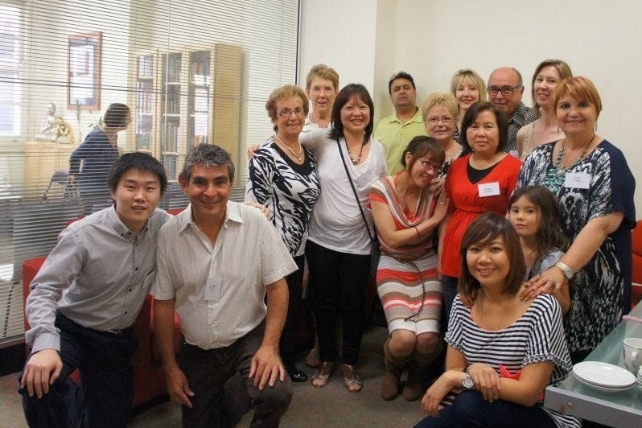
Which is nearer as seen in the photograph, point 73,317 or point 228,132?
point 73,317

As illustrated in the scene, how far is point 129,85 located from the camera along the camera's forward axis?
3.53 metres

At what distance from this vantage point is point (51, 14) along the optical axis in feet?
10.2

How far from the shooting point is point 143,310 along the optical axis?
2484mm

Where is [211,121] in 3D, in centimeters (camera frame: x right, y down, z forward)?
(-84, -70, 416)

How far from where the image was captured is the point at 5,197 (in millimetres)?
3016

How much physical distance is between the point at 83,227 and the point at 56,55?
61.8 inches

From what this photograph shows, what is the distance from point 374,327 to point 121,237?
7.59ft

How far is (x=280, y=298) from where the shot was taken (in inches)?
87.4

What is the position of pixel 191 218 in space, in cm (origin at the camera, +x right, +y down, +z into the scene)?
(-51, 2, 213)

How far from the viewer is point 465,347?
1909mm

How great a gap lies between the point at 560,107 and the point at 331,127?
4.38 ft

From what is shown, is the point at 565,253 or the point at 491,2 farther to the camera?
the point at 491,2

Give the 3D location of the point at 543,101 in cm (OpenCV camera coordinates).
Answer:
(115, -58, 282)

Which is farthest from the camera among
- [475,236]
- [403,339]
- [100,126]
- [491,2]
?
[491,2]

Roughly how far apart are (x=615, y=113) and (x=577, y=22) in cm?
69

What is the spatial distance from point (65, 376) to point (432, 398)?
1.31 meters

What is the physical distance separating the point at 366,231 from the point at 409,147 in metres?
0.49

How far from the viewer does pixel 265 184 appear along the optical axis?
2699 mm

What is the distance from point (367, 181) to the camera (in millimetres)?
2857

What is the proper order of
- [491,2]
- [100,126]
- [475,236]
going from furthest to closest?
[491,2]
[100,126]
[475,236]

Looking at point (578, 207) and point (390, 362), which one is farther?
point (390, 362)

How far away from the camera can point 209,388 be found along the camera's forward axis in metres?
2.17
